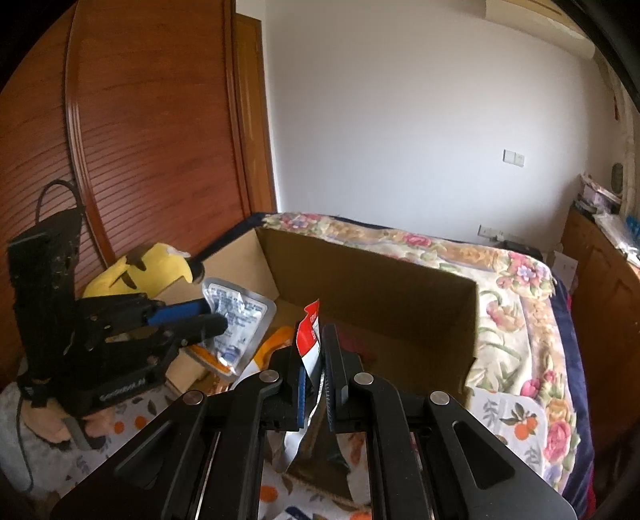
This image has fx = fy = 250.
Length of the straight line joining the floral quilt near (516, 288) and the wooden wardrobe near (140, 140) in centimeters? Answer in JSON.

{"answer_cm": 147.1}

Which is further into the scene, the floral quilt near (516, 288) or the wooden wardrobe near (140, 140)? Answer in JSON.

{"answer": "floral quilt"}

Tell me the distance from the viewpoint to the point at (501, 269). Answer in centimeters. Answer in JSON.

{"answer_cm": 82.6}

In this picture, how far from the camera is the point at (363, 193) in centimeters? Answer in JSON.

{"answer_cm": 188.3}

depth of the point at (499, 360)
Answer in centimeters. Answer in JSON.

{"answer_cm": 50.6}

